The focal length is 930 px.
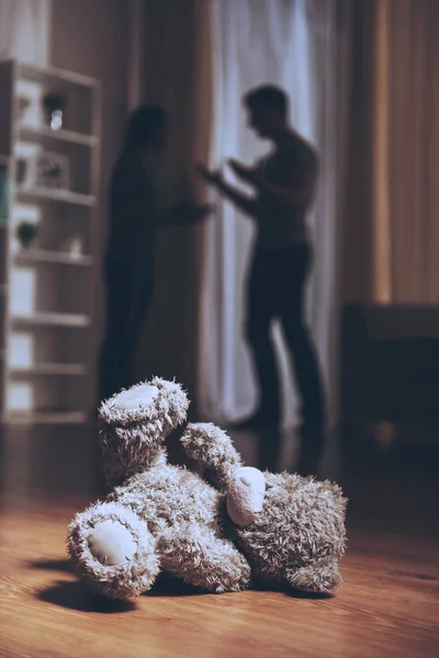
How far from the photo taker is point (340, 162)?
5.25 meters

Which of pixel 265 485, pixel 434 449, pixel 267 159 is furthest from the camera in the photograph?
pixel 267 159

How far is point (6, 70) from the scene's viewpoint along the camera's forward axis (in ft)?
15.5

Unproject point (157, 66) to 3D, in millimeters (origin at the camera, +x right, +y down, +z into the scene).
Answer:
(-361, -1531, 5418)

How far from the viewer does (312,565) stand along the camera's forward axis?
0.86 meters

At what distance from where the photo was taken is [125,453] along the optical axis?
2.97 feet

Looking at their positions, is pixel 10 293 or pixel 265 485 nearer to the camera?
pixel 265 485

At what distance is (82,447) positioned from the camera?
109 inches

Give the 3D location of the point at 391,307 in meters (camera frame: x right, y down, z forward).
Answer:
(0.65, -0.08, 3.51)

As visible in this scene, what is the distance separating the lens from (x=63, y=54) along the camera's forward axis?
535cm

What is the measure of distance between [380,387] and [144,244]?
1.36 meters

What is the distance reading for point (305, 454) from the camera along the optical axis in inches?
97.4

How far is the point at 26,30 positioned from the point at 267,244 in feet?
7.72

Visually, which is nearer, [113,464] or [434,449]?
[113,464]

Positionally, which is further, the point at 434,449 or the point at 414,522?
the point at 434,449

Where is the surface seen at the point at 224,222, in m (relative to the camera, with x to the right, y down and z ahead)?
(0.03, -0.59, 5.17)

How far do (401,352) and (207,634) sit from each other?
2801 millimetres

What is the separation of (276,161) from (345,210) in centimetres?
165

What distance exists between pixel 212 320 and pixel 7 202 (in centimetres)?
128

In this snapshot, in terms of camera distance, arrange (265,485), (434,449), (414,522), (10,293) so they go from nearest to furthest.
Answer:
1. (265,485)
2. (414,522)
3. (434,449)
4. (10,293)

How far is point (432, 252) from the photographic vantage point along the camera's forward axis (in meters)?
5.04

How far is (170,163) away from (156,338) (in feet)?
3.26

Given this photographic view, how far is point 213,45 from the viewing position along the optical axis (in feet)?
17.0
